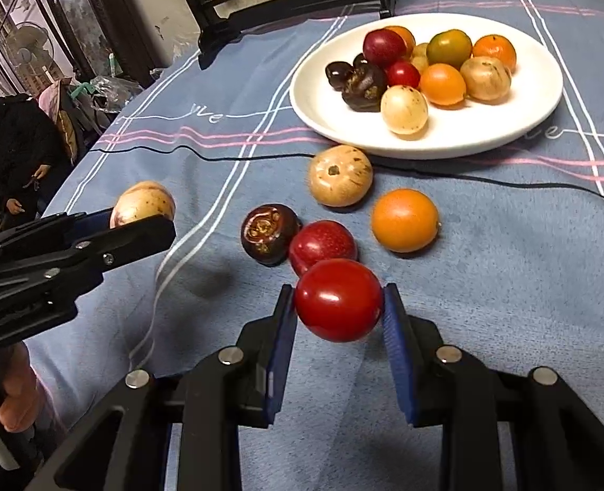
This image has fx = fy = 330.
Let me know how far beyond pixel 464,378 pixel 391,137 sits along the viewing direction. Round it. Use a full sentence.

Relative to pixel 464,378, pixel 391,137 is further back by 17 cm.

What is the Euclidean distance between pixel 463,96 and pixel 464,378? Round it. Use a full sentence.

Pixel 463,96 and pixel 464,378 are 24 cm apart.

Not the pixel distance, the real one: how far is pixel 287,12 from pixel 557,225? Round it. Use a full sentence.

Pixel 287,12 and pixel 557,225 are 53 cm apart.

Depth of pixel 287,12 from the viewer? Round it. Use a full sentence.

In this image, the depth of pixel 287,12 is roughly 46 cm.

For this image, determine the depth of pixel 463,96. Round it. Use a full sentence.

The distance between the lens and pixel 463,96 is 22 cm.

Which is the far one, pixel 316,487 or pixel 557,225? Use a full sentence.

In this photo, of pixel 316,487 and pixel 557,225, the more distant one is pixel 557,225.

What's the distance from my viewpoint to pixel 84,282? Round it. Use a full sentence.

The distance from the camera to pixel 84,282 comes out to 12 cm.

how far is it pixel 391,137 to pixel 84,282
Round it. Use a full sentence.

In the real scene, pixel 391,137 and pixel 84,282 are separated by 23 cm, point to point.

